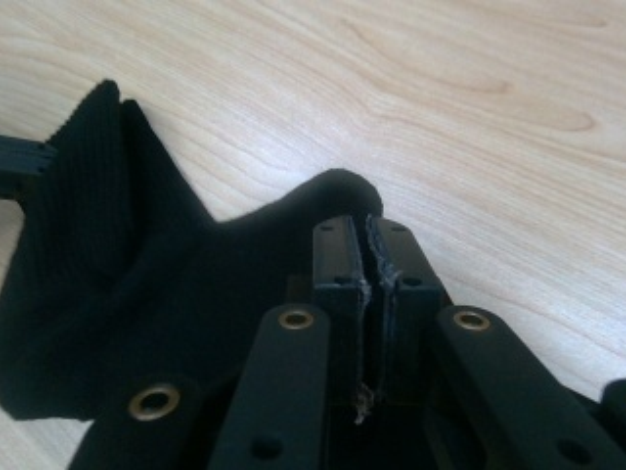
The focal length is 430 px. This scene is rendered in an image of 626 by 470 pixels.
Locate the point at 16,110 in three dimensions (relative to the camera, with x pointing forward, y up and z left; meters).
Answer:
(0.237, 0.070, 0.166)

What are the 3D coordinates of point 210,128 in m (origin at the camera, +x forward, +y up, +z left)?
(0.218, 0.055, 0.053)

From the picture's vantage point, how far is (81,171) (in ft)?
0.630

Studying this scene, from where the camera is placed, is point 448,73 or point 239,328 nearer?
point 239,328

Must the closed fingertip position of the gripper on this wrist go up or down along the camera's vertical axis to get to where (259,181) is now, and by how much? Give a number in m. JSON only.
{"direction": "up", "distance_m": 0.034}

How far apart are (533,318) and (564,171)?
2.75 inches

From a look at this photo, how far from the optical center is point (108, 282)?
0.183 meters

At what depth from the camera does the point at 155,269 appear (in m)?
0.185

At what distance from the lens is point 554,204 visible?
18.2cm

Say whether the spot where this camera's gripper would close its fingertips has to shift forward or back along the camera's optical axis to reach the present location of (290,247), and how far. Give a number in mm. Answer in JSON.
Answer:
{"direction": "forward", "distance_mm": 70}

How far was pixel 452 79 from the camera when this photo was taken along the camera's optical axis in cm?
21.4

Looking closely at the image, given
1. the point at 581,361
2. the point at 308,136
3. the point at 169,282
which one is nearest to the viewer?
the point at 581,361

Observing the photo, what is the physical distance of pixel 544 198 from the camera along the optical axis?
0.184 meters

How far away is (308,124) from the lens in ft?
0.695

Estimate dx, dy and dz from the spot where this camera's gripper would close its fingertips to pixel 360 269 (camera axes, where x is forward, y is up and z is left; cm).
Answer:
(-2.5, 0.1, 0.0)

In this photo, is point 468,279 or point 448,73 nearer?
point 468,279

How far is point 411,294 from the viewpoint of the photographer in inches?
3.11

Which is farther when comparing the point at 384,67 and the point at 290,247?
the point at 384,67

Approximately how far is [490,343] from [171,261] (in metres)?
0.150

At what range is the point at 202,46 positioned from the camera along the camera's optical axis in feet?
0.790

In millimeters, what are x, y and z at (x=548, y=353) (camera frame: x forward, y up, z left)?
(159, -45, -89)

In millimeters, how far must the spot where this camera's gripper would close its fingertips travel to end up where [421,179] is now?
97

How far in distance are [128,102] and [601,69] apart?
23.9 cm

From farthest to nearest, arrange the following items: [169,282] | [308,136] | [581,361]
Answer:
[308,136] > [169,282] > [581,361]

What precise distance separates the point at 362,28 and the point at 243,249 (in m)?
0.142

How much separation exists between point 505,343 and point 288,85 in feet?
0.619

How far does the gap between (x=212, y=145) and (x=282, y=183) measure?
0.142 feet
